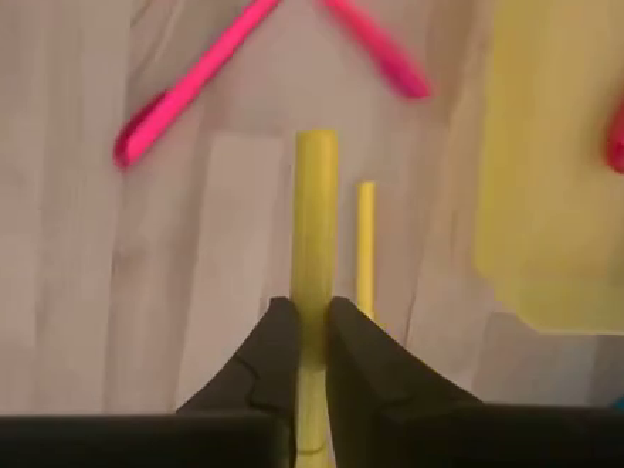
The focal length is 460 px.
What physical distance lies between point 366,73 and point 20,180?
0.699 feet

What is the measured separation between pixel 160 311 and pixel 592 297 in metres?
0.26

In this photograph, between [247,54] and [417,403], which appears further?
[247,54]

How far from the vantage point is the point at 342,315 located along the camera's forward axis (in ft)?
0.31

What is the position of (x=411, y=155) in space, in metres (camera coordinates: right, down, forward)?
(0.057, -0.045, 0.273)

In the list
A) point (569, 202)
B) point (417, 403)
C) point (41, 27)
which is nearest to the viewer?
point (417, 403)

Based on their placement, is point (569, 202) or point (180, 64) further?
point (569, 202)

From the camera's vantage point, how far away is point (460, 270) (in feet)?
0.94

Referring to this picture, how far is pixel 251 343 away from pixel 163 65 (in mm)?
223

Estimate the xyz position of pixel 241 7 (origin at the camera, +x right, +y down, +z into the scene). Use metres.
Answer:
(-0.040, -0.126, 0.253)

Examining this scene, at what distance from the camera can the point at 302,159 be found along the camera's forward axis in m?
0.10

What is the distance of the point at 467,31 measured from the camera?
265 millimetres

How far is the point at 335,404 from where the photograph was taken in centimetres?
8.3

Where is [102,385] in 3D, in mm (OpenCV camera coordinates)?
(-135, 97, 280)

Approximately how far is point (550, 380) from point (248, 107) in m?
0.25

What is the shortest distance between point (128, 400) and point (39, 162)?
159 millimetres

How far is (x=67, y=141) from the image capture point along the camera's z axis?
25.6 cm

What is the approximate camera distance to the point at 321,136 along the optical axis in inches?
4.00

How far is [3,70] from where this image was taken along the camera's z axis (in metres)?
0.25

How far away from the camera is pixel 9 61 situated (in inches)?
9.70

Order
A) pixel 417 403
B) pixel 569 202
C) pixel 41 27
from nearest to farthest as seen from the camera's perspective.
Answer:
pixel 417 403 < pixel 41 27 < pixel 569 202

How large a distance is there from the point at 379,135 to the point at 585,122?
0.12m

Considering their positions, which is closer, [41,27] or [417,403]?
[417,403]
